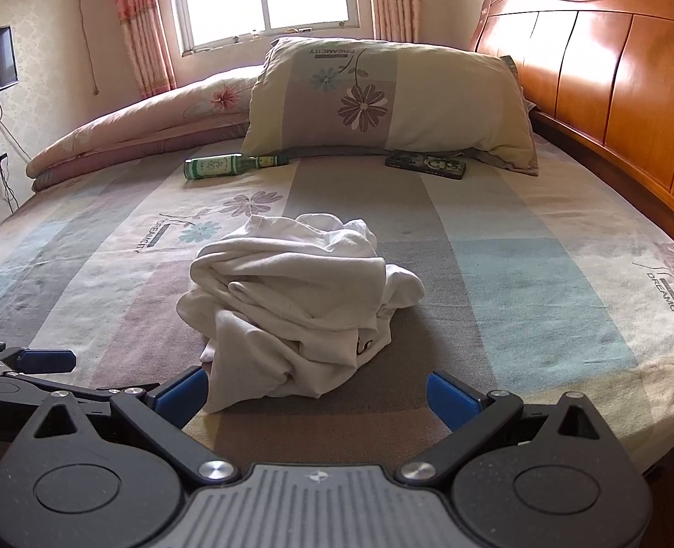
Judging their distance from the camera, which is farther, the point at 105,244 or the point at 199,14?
the point at 199,14

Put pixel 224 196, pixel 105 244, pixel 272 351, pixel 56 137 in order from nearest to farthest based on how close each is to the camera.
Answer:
pixel 272 351
pixel 105 244
pixel 224 196
pixel 56 137

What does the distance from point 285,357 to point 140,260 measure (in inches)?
14.43

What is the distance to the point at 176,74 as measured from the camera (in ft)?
7.29

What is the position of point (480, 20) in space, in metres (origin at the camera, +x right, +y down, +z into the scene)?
(0.763, -1.319, 1.297)

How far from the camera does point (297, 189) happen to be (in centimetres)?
61.6

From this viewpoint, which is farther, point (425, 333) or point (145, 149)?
point (145, 149)

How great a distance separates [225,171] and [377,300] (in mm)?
601

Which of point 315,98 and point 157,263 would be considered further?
point 315,98

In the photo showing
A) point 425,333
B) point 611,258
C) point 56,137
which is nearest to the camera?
point 425,333

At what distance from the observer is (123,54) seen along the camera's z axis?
1969mm

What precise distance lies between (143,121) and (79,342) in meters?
0.88

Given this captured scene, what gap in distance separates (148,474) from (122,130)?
4.092 feet

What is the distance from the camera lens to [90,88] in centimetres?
187.5

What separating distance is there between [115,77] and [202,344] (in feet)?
9.57

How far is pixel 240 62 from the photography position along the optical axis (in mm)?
2227

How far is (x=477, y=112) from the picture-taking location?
24.82 inches

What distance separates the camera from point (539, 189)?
0.57m

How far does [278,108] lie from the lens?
2.316ft

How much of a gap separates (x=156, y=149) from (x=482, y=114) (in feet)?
3.24

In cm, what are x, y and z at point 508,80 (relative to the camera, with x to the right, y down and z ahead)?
(42.5, -47.8, 66.3)

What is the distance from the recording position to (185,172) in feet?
2.35

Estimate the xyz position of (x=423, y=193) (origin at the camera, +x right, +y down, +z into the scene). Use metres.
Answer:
(0.149, -0.139, 0.567)
